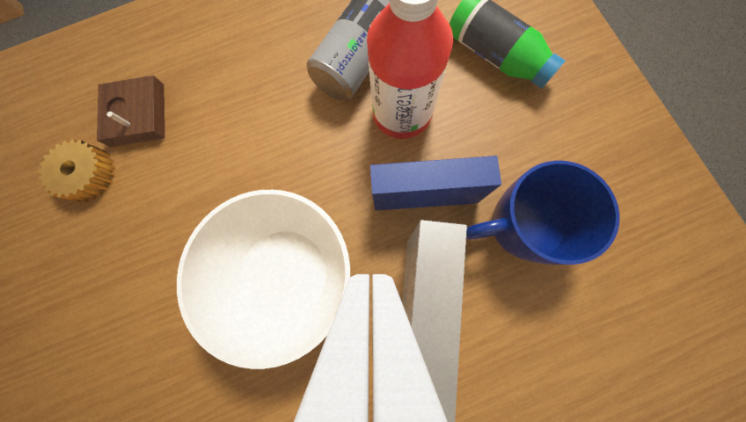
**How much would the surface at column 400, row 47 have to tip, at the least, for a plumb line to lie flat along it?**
32°

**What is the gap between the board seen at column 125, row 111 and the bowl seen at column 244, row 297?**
13 cm

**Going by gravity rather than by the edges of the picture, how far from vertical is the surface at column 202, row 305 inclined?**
20°

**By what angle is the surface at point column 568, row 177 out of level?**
87°

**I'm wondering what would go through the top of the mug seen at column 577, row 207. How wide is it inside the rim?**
7 cm

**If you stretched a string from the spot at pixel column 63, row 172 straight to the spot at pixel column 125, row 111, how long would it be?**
8 cm

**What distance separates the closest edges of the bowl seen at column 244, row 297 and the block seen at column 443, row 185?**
4 cm

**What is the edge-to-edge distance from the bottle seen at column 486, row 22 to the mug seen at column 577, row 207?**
10 cm

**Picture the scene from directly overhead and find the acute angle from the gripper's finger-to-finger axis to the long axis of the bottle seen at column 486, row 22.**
41°

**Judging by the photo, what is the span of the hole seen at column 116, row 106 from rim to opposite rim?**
2 cm

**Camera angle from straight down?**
12°

